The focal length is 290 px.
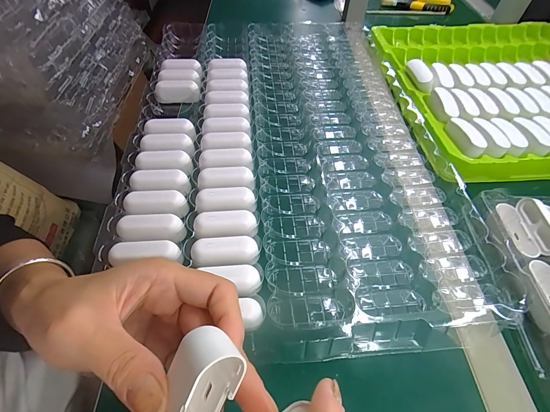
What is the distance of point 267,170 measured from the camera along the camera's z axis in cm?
35.9

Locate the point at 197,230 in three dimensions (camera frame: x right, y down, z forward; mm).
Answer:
(-77, 25, 292)

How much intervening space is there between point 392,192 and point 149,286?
28.9 centimetres

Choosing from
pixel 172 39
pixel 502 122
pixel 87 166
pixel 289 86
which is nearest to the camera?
pixel 502 122

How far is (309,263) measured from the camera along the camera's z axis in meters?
0.297

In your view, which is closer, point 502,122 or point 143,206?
point 143,206

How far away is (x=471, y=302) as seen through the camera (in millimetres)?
274

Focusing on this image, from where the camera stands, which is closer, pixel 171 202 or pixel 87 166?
pixel 171 202

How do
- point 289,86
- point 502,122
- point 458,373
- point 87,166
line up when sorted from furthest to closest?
1. point 87,166
2. point 289,86
3. point 502,122
4. point 458,373

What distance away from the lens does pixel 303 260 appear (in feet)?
0.983

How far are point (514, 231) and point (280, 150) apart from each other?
283mm

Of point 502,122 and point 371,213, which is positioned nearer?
point 371,213

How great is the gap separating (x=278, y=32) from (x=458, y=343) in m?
0.576

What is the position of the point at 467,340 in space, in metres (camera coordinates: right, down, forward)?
(0.171, 0.120, 0.261)

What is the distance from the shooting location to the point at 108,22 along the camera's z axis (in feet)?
2.894

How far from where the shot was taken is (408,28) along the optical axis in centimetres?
56.9

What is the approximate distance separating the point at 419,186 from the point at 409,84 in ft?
0.672

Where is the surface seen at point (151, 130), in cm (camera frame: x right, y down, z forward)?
(-15.8, -9.7, 37.6)

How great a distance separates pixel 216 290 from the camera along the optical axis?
162 mm

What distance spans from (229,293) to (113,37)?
1062 mm

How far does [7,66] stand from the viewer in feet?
2.019

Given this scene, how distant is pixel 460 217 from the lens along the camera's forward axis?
332mm

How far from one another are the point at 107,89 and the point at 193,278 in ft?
3.138
